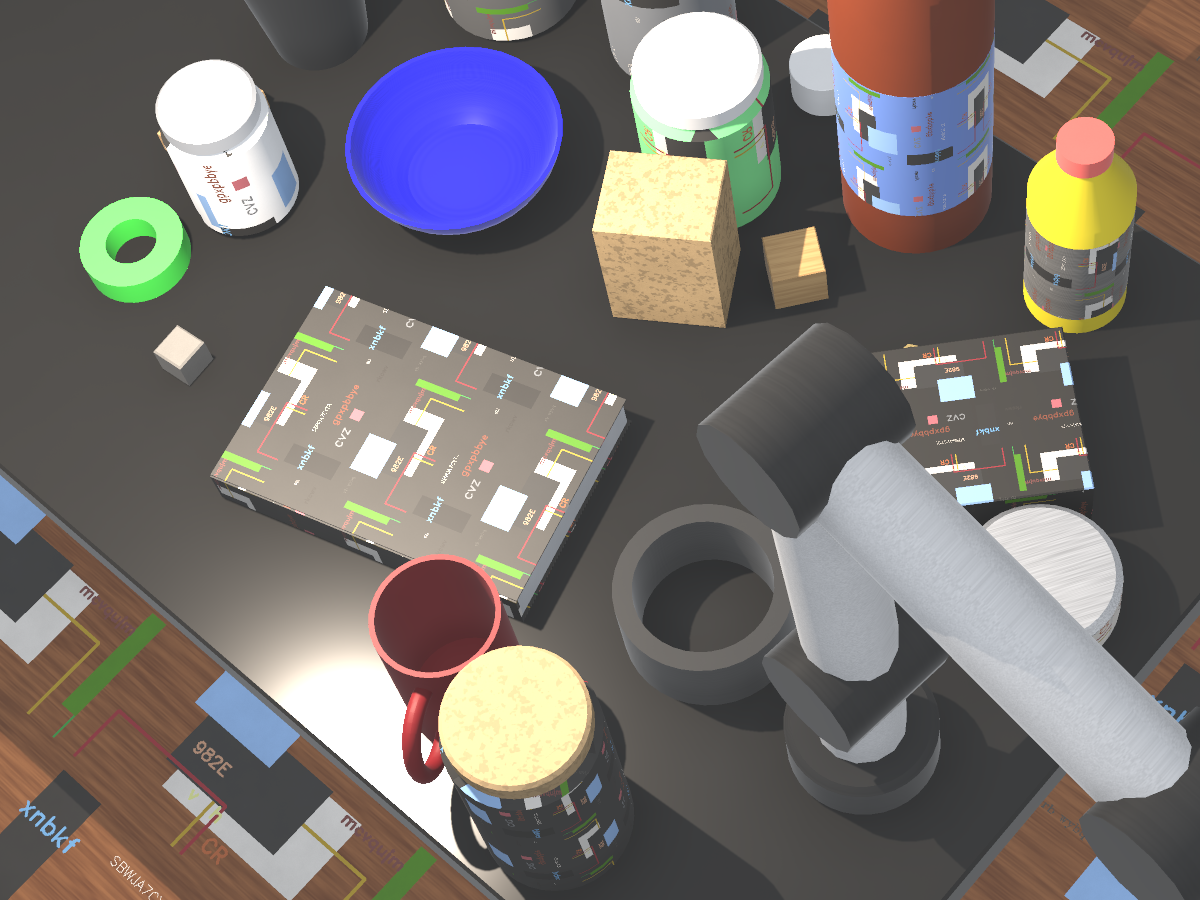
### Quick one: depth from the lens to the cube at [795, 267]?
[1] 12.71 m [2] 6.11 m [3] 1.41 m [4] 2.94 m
[3] 1.41 m

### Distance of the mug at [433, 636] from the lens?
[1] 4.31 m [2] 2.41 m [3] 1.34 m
[3] 1.34 m

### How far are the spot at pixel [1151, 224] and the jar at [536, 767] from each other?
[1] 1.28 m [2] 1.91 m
[1] 1.28 m

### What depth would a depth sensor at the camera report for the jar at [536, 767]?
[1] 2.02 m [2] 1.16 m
[2] 1.16 m

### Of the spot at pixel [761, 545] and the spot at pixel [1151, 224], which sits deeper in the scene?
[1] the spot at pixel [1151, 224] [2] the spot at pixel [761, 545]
[1] the spot at pixel [1151, 224]

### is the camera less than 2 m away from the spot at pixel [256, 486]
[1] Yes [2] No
[1] Yes

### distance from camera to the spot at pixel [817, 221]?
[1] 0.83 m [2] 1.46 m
[2] 1.46 m

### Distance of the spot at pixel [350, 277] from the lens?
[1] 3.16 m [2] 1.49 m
[2] 1.49 m

